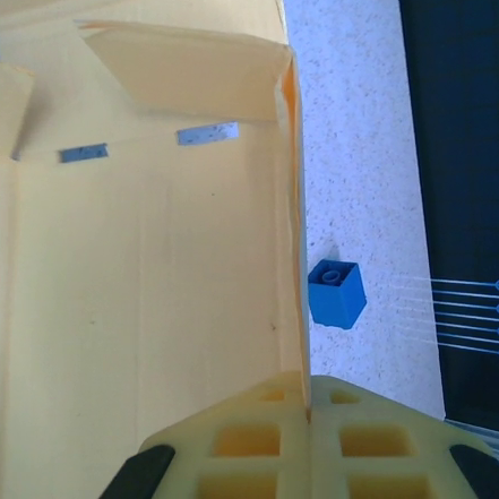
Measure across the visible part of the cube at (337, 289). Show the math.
Real size ≈ 4.9 cm
Edges: (337, 260), (337, 326)
Apparent size = 326 - 260 = 66 px
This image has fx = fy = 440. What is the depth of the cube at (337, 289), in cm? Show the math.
Depth = focal length * real size / apparent size = 440 * 4.9 / 66 = 32.7 cm
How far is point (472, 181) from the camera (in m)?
0.53
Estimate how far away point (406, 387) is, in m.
0.53
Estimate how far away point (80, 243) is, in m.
0.16
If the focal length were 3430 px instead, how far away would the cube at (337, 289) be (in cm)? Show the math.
Depth = focal length * real size / apparent size = 3430 * 4.9 / 66 = 254.7 cm
